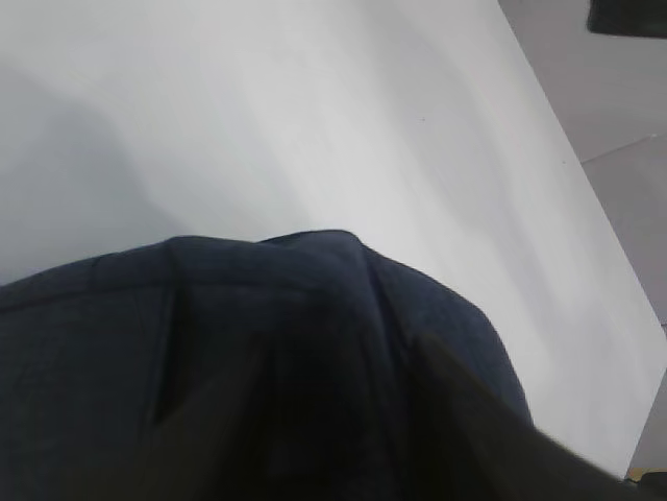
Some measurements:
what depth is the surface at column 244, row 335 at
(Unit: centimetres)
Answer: 11.6 cm
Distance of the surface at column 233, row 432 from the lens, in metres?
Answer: 0.081 m
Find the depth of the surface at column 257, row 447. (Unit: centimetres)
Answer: 9.9 cm
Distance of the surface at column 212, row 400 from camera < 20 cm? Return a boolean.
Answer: true
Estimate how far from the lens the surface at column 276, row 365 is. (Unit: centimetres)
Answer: 10.8 cm
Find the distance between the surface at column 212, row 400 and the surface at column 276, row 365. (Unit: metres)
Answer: 0.023 m
